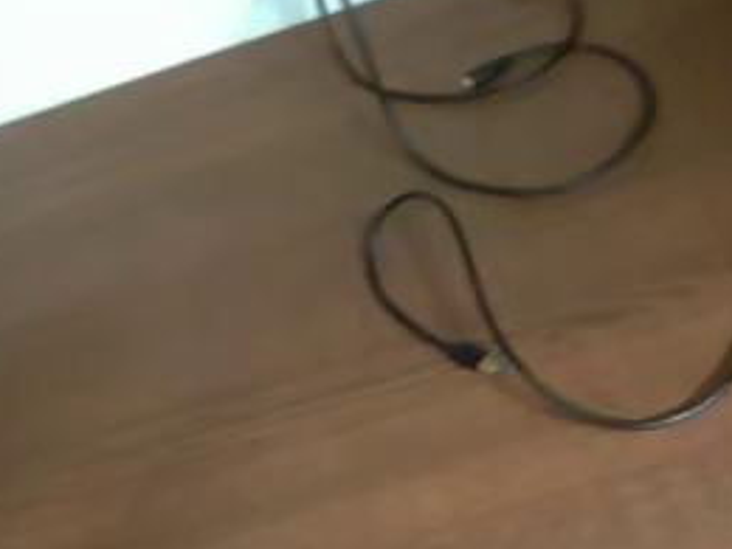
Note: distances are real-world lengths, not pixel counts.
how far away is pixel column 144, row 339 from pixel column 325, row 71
~29.2 centimetres
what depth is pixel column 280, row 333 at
~64.1 centimetres
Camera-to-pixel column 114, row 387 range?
~64.9 centimetres
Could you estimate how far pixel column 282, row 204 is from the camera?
~71.9 centimetres
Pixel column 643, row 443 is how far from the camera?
~52.7 centimetres
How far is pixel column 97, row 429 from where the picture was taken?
~63.0 centimetres
